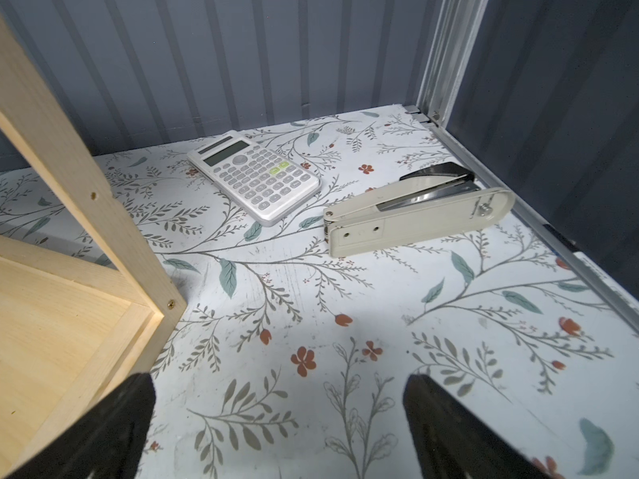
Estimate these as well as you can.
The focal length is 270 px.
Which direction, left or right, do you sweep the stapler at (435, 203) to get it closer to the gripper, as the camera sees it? left
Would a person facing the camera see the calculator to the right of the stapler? yes
